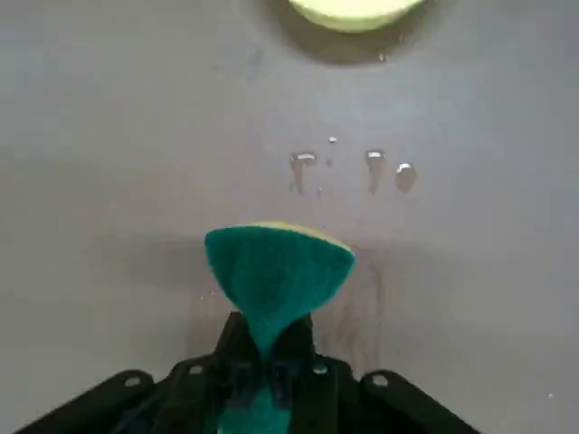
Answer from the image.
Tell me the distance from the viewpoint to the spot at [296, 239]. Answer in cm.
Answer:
12.8 centimetres
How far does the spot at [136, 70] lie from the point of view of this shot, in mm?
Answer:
228 millimetres
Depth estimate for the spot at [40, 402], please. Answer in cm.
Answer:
26.0 centimetres
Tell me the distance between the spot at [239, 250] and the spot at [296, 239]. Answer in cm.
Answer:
2.1 centimetres
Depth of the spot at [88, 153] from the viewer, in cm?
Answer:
23.7 centimetres
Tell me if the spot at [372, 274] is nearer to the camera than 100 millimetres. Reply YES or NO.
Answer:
NO
